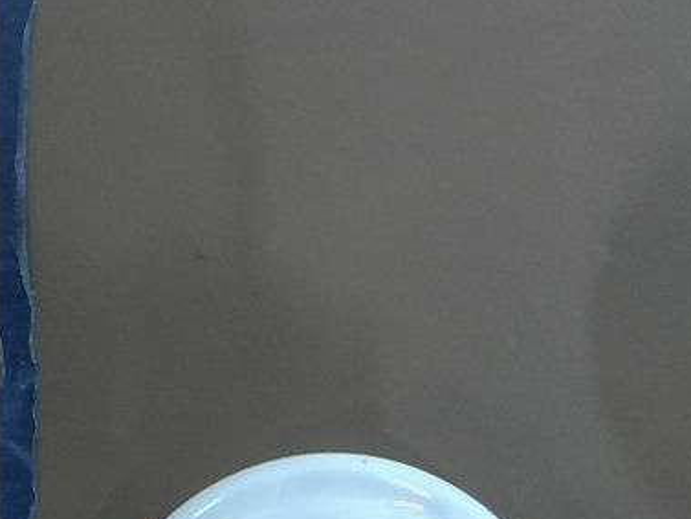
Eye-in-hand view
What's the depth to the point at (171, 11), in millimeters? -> 200
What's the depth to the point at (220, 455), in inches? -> 8.0
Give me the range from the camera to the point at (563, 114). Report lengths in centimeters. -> 20.7
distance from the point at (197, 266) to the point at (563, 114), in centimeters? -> 9.5
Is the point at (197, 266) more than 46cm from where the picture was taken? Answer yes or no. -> No.
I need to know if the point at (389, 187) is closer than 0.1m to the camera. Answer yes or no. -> No.
